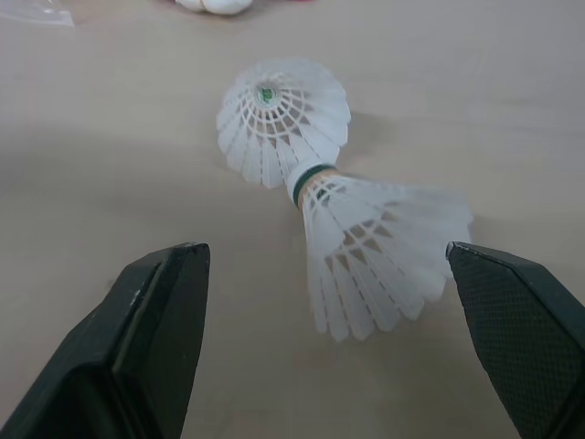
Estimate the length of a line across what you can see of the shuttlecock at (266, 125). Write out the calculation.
Physical span ≈ 7.3 cm
Edges: (220, 145), (345, 92)
Span in the image = √((345 − 220)² + (145 − 92)²) = 136 px
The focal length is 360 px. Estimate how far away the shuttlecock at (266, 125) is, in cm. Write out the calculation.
Distance from the camera = focal length × physical span / span in the image = 360 × 7.3 / 136 = 19.3 cm
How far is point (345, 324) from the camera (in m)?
0.126
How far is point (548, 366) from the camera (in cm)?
6.2
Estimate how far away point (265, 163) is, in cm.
18.9
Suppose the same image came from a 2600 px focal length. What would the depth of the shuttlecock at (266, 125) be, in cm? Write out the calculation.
Distance from the camera = focal length × physical span / span in the image = 2600 × 7.3 / 136 = 139.6 cm
